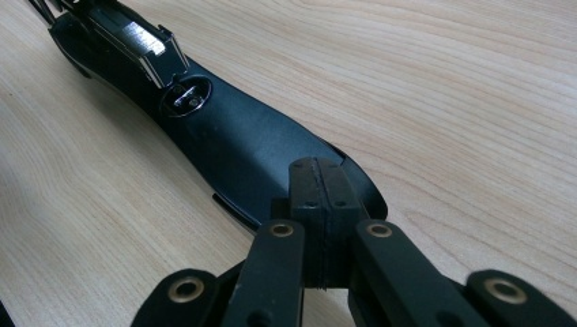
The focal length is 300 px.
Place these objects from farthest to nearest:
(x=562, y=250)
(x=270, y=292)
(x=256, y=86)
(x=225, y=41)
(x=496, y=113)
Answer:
(x=225, y=41), (x=256, y=86), (x=496, y=113), (x=562, y=250), (x=270, y=292)

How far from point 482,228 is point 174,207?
0.131 metres

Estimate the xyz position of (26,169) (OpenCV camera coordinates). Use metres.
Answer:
(-0.142, 0.004, 0.159)

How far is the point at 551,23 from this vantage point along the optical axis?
162 millimetres

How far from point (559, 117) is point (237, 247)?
6.16 inches

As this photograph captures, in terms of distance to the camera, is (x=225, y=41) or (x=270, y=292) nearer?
(x=270, y=292)

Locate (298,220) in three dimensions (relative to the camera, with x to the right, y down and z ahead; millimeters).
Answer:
(3, 14, 72)

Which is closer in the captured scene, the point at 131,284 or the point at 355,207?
the point at 355,207

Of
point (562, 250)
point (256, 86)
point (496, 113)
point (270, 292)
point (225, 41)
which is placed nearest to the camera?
point (270, 292)

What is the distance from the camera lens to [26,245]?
13.7 centimetres

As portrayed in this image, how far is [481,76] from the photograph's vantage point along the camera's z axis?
0.151 meters

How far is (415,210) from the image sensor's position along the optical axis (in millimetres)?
123

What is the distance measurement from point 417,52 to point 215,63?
0.118 metres

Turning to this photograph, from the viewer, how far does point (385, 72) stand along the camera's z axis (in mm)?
161

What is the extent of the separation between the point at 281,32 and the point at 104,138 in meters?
0.122

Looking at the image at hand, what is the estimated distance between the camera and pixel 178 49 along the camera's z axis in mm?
133

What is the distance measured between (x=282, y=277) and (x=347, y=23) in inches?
6.81

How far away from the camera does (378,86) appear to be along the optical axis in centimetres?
15.7

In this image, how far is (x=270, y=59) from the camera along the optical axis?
177 millimetres

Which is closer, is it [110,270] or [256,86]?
[110,270]

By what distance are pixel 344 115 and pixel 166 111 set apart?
3.52 inches

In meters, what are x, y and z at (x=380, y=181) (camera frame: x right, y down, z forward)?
(0.041, 0.008, 0.131)

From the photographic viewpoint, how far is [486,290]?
0.053 m
